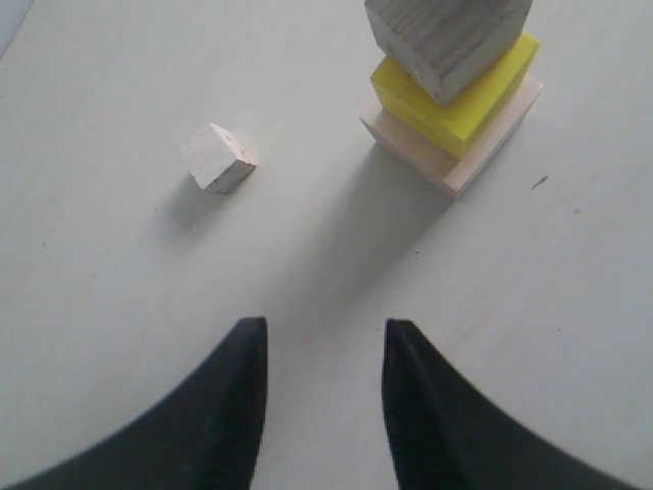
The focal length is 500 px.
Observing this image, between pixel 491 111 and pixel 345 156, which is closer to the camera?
pixel 491 111

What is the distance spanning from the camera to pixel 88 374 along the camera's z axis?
0.462 meters

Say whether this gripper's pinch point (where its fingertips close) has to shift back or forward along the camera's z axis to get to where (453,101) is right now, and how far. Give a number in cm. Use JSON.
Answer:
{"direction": "forward", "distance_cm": 13.3}

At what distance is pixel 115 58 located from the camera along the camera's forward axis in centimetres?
46.6

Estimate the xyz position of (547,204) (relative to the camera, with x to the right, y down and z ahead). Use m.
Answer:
(0.163, -0.013, 0.371)

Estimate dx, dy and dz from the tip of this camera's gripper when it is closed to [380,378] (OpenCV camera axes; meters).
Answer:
(0.042, 0.091, 0.278)

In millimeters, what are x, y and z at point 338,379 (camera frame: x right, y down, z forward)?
(11, 126, 405)

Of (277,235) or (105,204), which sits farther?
(105,204)

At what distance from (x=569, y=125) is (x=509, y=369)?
0.604ft

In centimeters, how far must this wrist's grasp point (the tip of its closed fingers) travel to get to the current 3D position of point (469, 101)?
17.6

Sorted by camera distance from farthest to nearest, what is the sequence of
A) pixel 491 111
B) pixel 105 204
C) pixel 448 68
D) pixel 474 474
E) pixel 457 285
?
1. pixel 105 204
2. pixel 457 285
3. pixel 491 111
4. pixel 448 68
5. pixel 474 474

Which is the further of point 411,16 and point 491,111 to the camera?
point 491,111

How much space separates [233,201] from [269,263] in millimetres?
63

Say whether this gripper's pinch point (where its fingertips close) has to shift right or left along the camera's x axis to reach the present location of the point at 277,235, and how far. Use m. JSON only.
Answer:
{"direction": "left", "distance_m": 0.042}

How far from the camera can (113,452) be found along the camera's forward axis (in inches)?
2.57

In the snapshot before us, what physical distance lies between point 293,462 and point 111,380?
18.0cm

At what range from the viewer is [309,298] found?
0.413 meters

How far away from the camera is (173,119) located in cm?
45.0

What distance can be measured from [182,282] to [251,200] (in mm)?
96

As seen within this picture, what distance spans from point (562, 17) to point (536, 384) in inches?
10.57

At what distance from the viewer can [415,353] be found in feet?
0.321

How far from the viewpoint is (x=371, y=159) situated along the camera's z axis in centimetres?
40.4

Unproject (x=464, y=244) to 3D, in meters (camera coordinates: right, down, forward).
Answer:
(0.107, 0.017, 0.384)

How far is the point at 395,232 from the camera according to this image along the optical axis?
0.398m

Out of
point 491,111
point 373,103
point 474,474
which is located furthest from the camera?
point 373,103

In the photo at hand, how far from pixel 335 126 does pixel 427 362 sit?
33.5 cm

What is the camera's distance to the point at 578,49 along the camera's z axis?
14.54 inches
